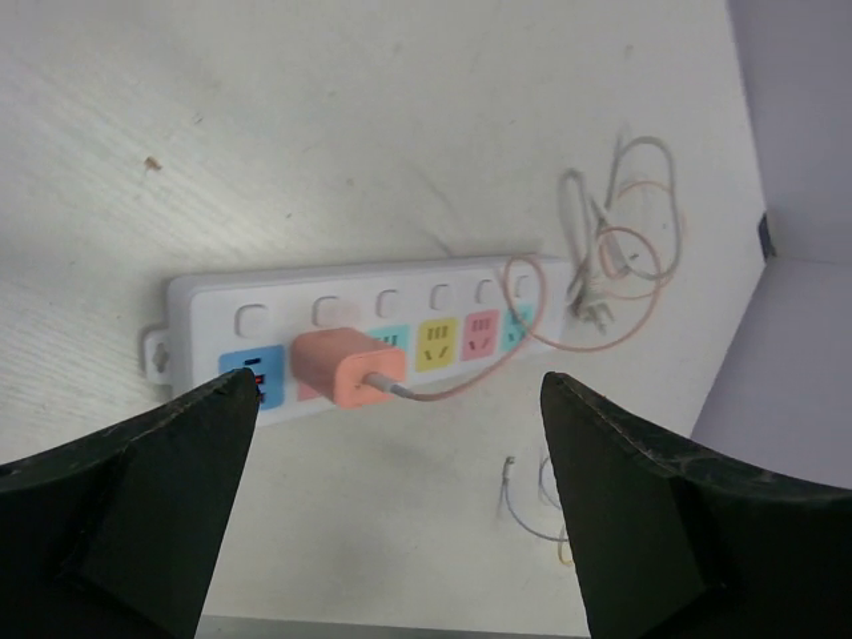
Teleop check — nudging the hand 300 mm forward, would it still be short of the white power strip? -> Nope.
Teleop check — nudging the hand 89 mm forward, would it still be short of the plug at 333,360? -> Nope.
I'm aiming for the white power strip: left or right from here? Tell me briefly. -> Going by the photo, right.
